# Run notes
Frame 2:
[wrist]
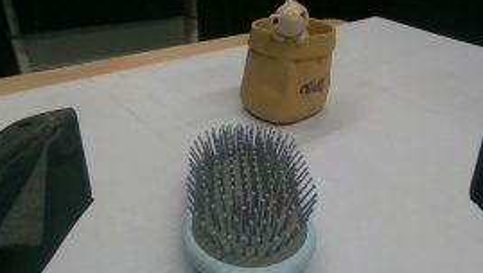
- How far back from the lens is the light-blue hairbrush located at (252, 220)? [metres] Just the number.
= 0.192
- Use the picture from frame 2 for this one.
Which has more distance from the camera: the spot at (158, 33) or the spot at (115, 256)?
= spot at (158, 33)
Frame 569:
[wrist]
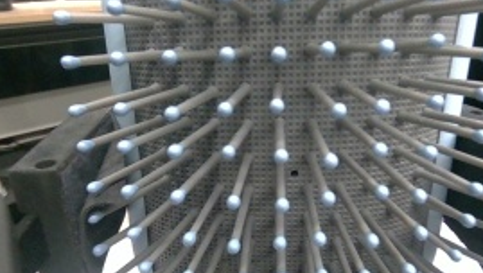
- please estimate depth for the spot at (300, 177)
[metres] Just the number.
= 0.088
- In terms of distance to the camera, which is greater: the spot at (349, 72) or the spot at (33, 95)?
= spot at (33, 95)
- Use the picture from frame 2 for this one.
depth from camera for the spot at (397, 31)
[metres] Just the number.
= 0.647
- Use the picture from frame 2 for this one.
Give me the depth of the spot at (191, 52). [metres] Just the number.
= 0.585
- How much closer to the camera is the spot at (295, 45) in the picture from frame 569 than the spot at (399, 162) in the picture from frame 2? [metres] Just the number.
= 0.216
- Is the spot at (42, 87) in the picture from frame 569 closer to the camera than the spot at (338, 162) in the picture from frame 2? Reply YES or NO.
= NO
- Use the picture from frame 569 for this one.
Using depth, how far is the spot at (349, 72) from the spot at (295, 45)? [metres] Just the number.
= 0.013
